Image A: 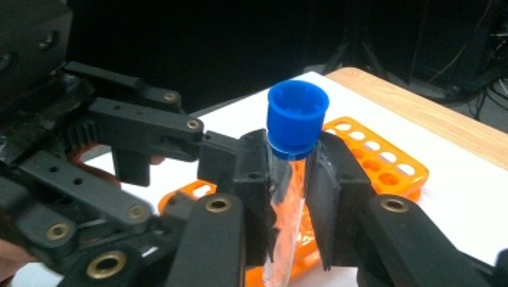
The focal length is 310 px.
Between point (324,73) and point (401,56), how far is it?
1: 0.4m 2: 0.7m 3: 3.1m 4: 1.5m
1

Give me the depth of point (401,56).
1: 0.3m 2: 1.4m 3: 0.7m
2

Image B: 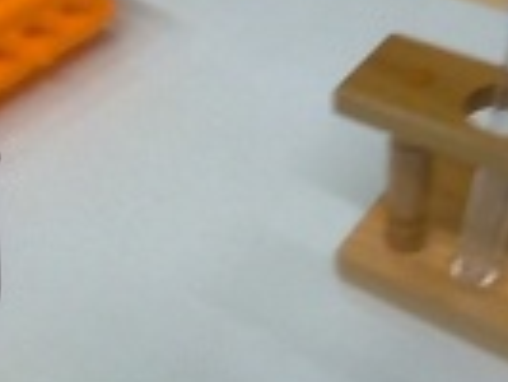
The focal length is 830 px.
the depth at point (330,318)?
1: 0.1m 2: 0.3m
2

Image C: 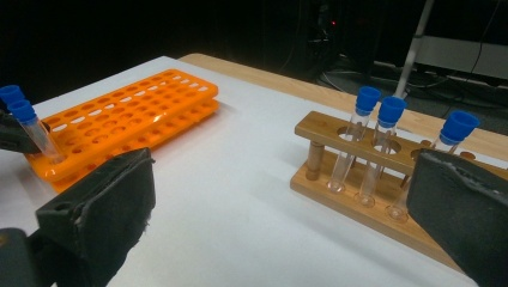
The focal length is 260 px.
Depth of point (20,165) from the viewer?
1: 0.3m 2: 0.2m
1

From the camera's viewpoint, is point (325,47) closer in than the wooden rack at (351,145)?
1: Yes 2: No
2

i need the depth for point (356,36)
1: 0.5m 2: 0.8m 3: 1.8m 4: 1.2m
3

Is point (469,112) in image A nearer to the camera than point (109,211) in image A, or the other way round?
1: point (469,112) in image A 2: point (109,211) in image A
2

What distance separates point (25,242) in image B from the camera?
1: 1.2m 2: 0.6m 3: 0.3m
3

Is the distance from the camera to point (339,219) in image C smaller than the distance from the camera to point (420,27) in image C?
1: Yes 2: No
1

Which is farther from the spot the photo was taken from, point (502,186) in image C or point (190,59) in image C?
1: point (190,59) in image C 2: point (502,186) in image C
1

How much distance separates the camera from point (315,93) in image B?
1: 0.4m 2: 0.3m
1

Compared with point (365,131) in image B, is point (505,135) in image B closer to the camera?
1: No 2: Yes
2

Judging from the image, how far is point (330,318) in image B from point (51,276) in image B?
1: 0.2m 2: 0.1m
2

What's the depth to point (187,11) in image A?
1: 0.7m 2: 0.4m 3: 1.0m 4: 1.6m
3

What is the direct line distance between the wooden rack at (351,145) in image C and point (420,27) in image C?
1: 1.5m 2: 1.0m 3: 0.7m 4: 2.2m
1

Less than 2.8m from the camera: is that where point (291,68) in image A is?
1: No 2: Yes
2

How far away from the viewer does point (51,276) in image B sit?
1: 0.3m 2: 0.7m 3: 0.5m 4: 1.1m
1

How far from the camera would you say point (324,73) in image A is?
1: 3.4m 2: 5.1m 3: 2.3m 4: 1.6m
4

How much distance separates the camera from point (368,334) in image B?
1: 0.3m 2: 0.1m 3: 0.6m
1

